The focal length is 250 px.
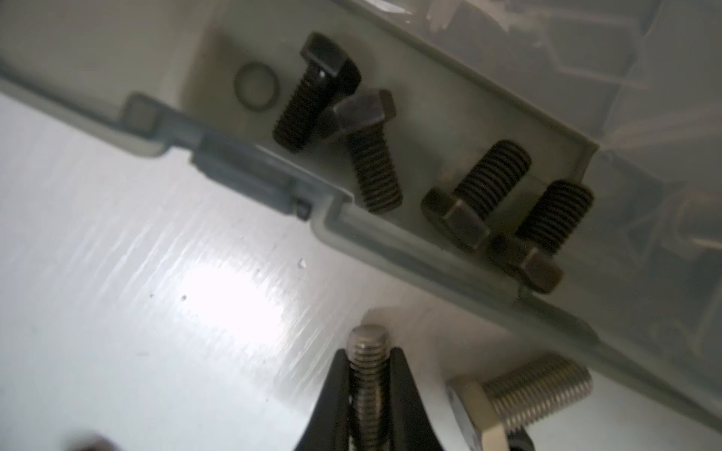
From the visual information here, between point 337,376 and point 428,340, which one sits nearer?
point 337,376

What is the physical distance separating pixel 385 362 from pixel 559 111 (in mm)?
107

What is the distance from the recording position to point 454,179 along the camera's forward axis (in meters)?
0.094

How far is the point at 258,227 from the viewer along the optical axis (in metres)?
0.091

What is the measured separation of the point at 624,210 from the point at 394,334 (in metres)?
0.101

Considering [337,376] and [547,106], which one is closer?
[337,376]

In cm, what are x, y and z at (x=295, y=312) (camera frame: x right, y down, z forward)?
(-2.6, 3.2, 9.5)

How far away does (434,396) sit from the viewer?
0.339 ft

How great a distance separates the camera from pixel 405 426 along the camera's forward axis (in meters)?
0.056

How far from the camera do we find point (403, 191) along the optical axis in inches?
3.67

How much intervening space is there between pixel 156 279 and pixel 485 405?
4.85 inches

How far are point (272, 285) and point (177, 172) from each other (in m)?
0.049

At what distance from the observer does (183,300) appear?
9.1cm

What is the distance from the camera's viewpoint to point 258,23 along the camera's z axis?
85 mm

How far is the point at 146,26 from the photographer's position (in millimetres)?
82

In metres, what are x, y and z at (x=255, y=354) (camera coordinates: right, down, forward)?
(-0.041, 0.046, 0.095)
